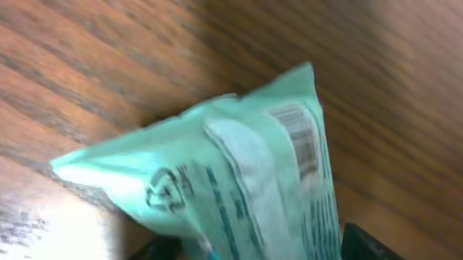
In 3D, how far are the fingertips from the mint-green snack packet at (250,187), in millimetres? 37 mm.
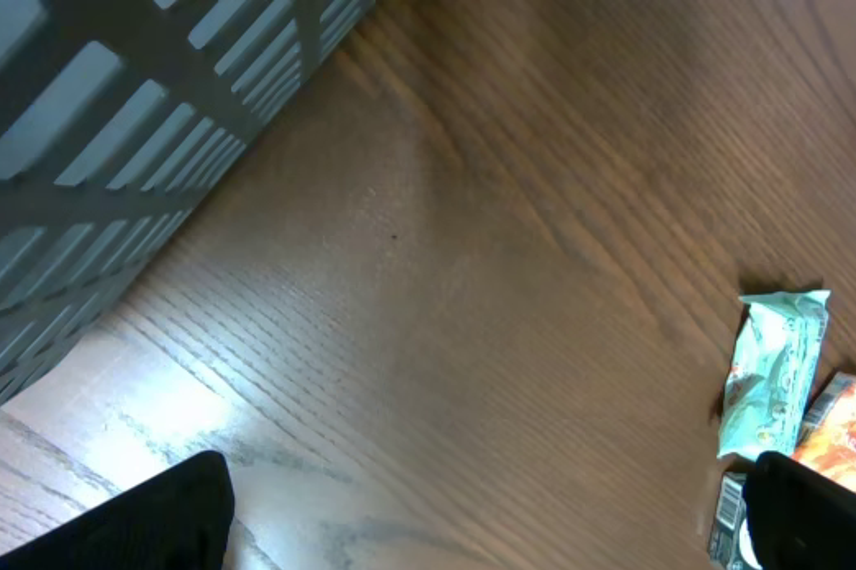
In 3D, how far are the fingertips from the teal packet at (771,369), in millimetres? 300 mm.
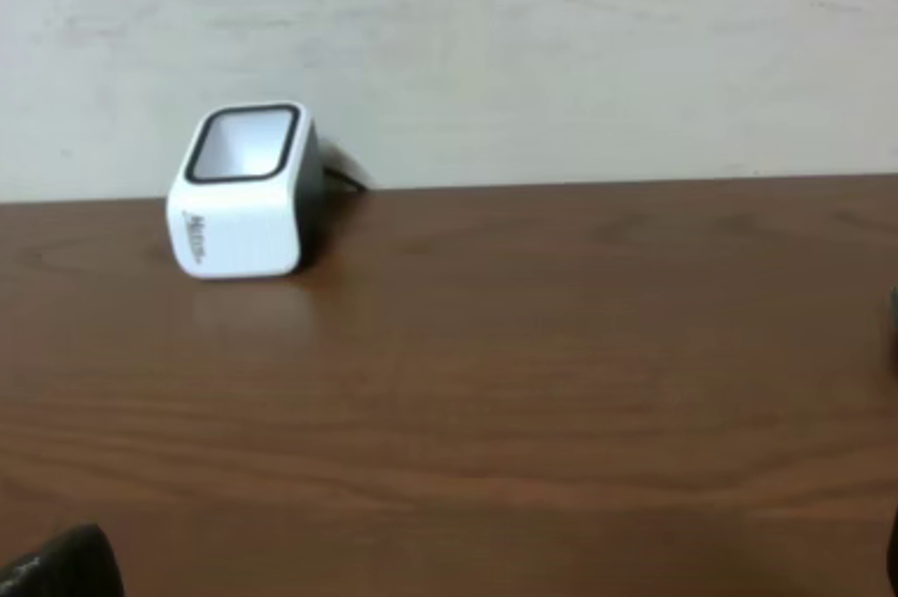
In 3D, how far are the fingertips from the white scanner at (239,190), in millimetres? 446 mm.
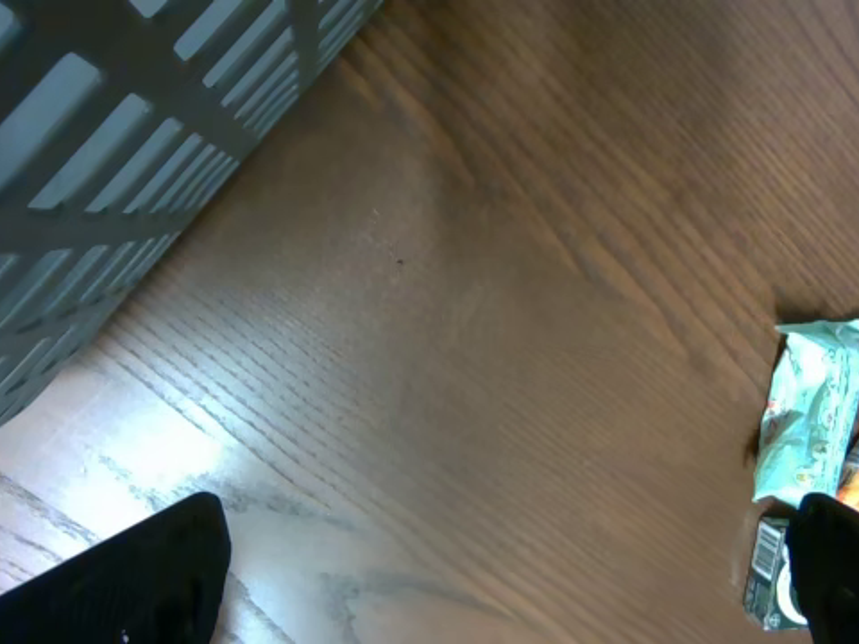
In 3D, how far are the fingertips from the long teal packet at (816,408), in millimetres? 303 mm.
